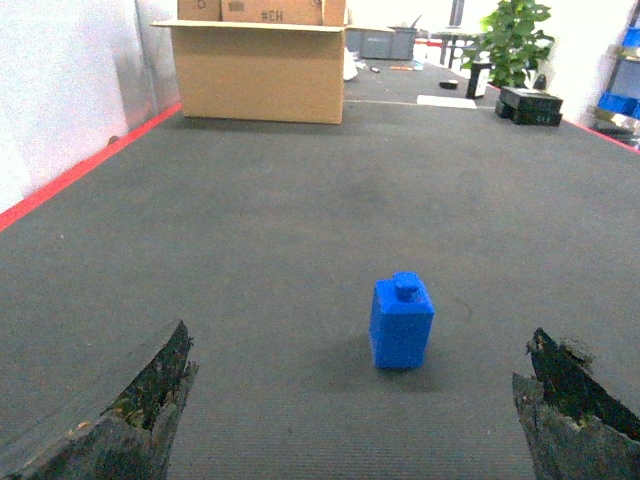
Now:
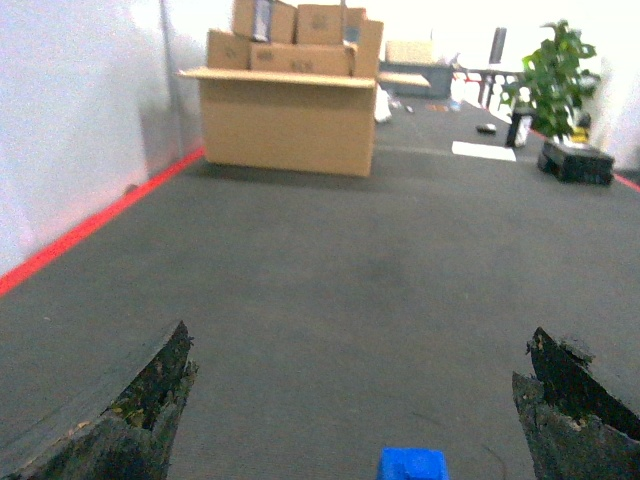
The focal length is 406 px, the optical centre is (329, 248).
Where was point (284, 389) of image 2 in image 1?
[286, 272]
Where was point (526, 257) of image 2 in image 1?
[486, 178]
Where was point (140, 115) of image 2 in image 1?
[116, 69]
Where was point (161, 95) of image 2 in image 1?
[134, 50]
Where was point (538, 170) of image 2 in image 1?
[496, 115]
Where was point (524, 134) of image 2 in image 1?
[483, 86]
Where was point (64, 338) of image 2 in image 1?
[82, 249]
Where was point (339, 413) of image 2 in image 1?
[334, 284]
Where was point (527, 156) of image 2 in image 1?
[486, 105]
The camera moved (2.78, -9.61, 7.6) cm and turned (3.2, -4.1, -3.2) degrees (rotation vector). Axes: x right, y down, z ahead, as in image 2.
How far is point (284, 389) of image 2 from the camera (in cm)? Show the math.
Match in image 1: (286, 272)
Lens distortion: small
Without the rotation = (286, 272) rotated by (-3.2, 4.1, 3.2) degrees = (313, 293)
Shift in y = 293 - 389 = -96 px
Pixels from centre = 293 - 248 = 45 px
Depth = (focal length × move down - pixels from centre × move ahead) / shift = (406 × (-9.61) - 45 × 7.6) / (-96) = (-3901.66 - 342) / (-96) = -4243.66 / (-96) = 44.2 cm
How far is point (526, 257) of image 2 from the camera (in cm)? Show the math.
Match in image 1: (486, 178)
Lens distortion: small
Without the rotation = (486, 178) rotated by (-3.2, 4.1, 3.2) degrees = (522, 209)
Shift in y = 209 - 257 = -48 px
Pixels from centre = 209 - 248 = -39 px
Depth = (focal length × move down - pixels from centre × move ahead) / shift = (406 × (-9.61) - (-39) × 7.6) / (-48) = (-3901.66 - (-296.4)) / (-48) = -3605.26 / (-48) = 75.1 cm
